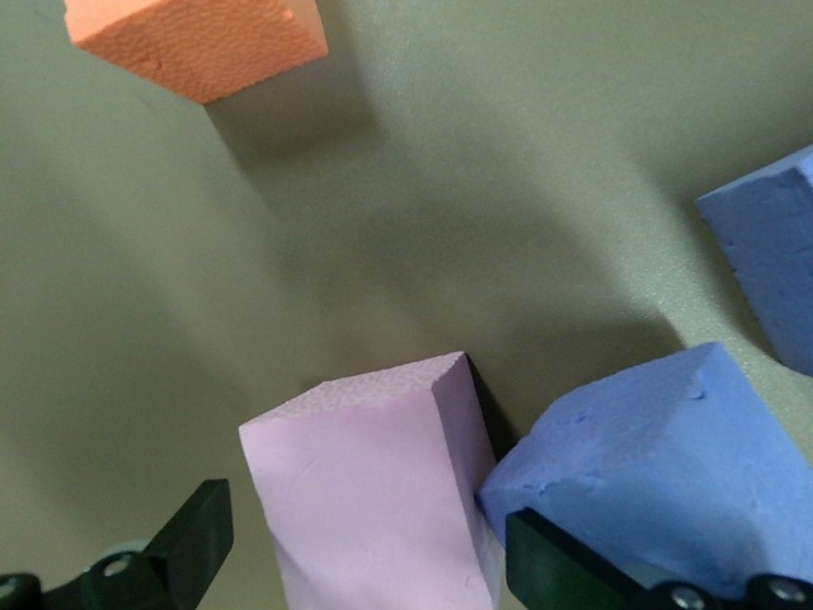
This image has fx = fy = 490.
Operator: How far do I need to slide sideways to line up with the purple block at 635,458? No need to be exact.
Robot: right by 6 cm
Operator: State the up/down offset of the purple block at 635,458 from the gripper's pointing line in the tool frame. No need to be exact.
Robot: up by 4 cm
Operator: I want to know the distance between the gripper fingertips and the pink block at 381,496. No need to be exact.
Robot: 4 cm
